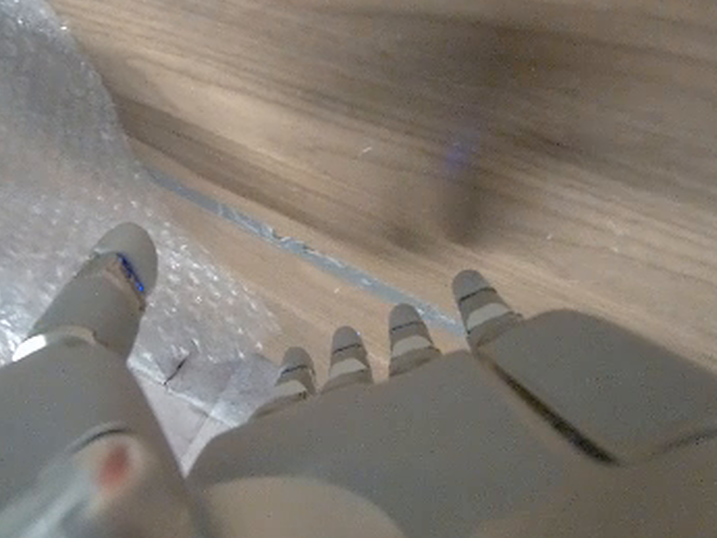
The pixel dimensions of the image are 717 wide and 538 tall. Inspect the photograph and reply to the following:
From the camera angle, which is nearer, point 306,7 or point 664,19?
point 664,19

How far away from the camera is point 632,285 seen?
0.673 feet

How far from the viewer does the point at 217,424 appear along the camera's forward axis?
494 millimetres

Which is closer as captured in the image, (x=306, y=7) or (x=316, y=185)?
(x=306, y=7)

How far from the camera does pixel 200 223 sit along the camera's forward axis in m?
0.356

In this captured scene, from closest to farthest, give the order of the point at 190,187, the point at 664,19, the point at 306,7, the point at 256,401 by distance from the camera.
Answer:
the point at 664,19, the point at 306,7, the point at 190,187, the point at 256,401

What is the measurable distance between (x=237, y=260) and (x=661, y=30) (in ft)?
0.979

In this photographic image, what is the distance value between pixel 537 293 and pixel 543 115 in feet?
0.297

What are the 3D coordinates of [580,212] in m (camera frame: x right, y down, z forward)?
(0.079, -0.019, 0.190)

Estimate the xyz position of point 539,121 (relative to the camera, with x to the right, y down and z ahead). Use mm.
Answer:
(58, -45, 169)

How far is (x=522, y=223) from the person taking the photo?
0.206 metres

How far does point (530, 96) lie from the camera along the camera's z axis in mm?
164

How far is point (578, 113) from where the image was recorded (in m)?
0.162

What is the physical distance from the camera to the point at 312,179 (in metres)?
0.247

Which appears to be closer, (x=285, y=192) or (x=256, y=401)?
(x=285, y=192)

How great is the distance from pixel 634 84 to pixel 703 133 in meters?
0.023

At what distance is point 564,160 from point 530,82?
0.100 ft

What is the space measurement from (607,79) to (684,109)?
2.0cm

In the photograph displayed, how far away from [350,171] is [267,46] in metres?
0.065

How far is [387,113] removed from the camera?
0.193 meters

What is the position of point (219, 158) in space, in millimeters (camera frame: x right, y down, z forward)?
(-87, -63, 275)

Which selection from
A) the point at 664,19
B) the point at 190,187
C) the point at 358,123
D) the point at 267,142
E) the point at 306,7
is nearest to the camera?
the point at 664,19

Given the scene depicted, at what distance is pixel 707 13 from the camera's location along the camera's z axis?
131mm
